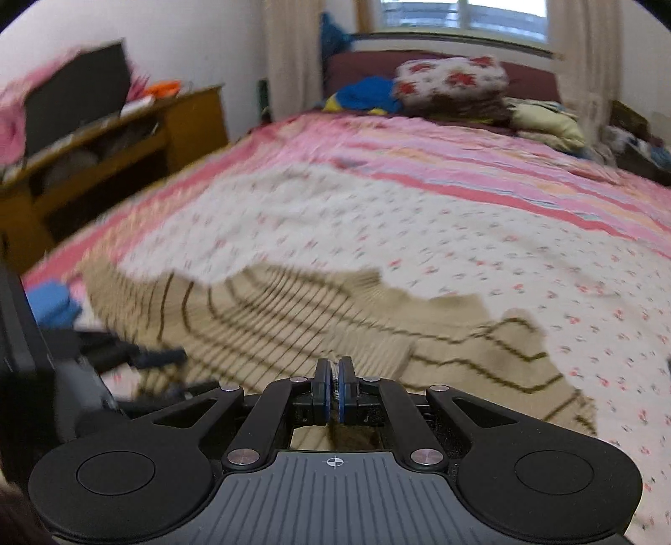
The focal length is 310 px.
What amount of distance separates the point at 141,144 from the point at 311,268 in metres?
1.097

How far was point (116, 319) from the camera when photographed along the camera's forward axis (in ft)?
1.014

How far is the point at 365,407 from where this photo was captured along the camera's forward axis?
0.092 m

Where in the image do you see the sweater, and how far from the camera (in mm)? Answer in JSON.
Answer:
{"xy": [336, 323], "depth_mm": 292}

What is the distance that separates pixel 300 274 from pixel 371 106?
1.624 meters

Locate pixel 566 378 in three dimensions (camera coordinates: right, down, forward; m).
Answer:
(0.217, 0.084, 0.228)

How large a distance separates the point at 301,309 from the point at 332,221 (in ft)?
0.626

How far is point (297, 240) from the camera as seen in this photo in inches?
16.56

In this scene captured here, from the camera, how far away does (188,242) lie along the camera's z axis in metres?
0.454

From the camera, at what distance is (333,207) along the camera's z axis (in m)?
0.485

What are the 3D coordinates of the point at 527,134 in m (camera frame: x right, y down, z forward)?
(0.902, -0.735, 1.148)

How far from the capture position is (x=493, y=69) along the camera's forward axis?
3.616ft

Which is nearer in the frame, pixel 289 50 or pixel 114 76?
pixel 114 76

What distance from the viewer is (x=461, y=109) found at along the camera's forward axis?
1.315 meters

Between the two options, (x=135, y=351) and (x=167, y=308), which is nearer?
(x=135, y=351)

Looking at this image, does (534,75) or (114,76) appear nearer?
(114,76)

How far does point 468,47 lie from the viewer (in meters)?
1.442

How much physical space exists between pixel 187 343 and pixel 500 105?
1718 millimetres

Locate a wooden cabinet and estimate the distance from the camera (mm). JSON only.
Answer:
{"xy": [105, 159], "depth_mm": 858}
